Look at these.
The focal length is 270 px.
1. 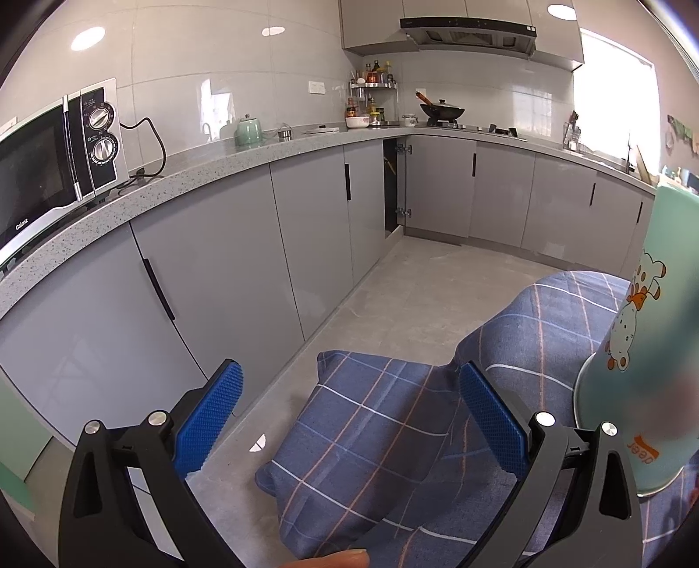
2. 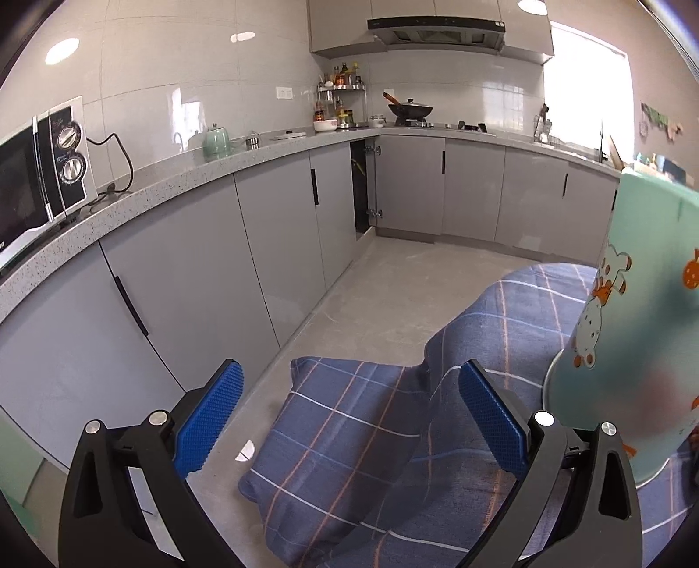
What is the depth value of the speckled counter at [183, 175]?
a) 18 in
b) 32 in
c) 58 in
a)
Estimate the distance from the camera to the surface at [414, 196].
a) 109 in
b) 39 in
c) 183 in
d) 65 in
d)
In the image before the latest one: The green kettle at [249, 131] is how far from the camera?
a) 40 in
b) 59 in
a)
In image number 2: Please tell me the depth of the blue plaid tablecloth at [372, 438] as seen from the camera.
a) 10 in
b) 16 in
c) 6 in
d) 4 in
b)
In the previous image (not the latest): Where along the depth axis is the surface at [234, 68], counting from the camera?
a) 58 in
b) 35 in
b)
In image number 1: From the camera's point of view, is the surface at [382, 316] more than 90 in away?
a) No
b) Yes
a)
